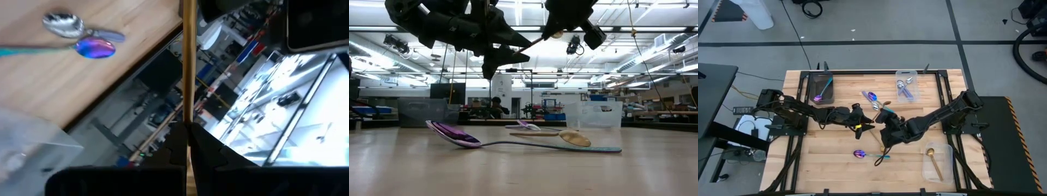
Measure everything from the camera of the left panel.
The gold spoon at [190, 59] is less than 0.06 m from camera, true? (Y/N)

N

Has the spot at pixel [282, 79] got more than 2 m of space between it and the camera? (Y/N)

Y

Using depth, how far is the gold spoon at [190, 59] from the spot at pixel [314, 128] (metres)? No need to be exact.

Just about 3.6 m.

